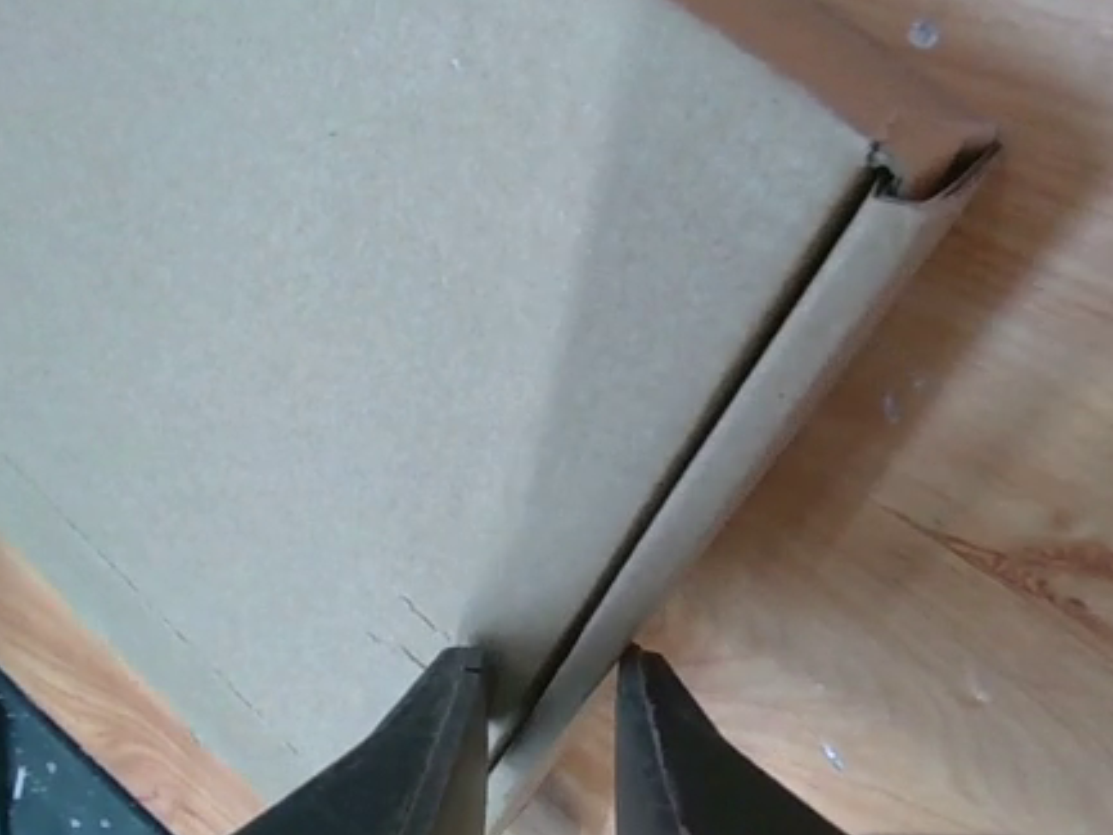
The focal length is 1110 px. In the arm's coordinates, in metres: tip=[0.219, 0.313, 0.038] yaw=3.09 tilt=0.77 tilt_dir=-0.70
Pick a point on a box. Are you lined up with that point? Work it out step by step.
Box: pixel (345, 253)
Spot straight below the gripper: (620, 598)
Offset right in the image ≈ -0.017 m
Offset up in the image ≈ 0.055 m
Image right, in the arm's axes = (cos(yaw), sin(yaw)) = (cos(3.09), sin(3.09)) = (-0.999, 0.052)
Image up, in the arm's axes = (-sin(yaw), cos(yaw)) = (-0.052, -0.999)
Move = offset right × image right + offset up × image up = -0.017 × (-0.999, 0.052) + 0.055 × (-0.052, -0.999) = (0.014, -0.056) m
Goal = tip + move = (0.219, 0.313) + (0.014, -0.056) = (0.233, 0.257) m
Distance to move = √(0.014² + (-0.056)²) = 0.058 m
Lined up (within 0.02 m)? 0.058 ≥ 0.02, so no
